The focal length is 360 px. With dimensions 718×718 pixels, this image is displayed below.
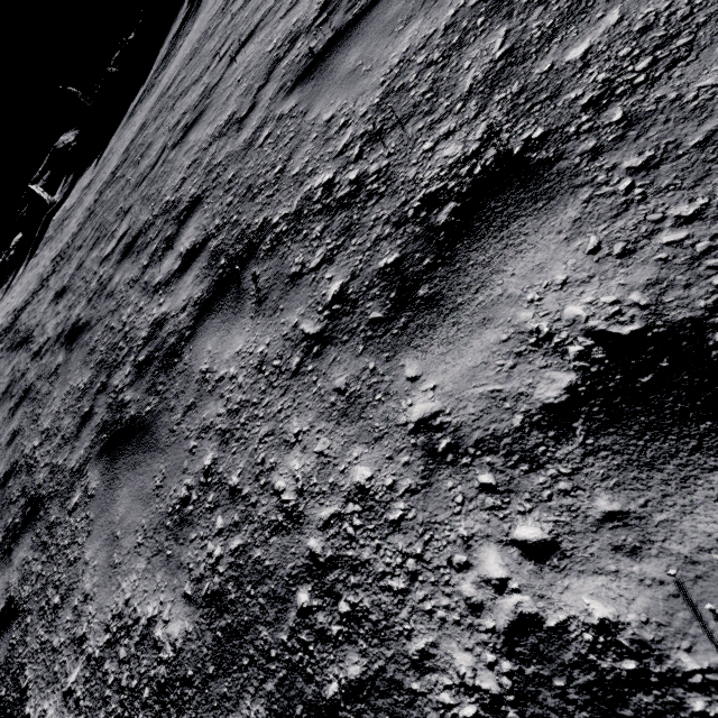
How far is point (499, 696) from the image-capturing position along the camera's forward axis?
0.96 m

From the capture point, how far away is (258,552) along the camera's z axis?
5.58ft

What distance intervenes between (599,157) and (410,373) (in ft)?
3.48

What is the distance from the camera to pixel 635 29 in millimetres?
1419

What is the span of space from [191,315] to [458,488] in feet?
9.50

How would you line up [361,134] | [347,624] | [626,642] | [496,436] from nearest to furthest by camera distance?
[626,642]
[496,436]
[347,624]
[361,134]

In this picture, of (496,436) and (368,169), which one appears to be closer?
(496,436)

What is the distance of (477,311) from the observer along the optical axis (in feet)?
4.64

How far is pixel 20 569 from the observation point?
12.7ft

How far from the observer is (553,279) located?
1.27 metres

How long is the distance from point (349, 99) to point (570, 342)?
2672 mm

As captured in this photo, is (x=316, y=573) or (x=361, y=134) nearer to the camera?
(x=316, y=573)

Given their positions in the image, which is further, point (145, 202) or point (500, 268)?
point (145, 202)

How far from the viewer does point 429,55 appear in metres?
2.30

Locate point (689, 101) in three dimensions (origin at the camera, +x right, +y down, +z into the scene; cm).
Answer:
(110, -86, 119)

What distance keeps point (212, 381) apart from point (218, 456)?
1.97ft

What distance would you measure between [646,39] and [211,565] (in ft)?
9.83

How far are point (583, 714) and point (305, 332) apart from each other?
1789 mm

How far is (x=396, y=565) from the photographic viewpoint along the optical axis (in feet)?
4.12

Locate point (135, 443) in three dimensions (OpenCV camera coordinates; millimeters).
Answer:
(-1914, 724, 3070)

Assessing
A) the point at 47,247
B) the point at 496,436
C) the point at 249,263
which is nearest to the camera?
the point at 496,436

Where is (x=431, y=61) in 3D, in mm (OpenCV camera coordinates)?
(455, -1875, 2260)

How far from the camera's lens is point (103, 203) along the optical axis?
36.7 ft
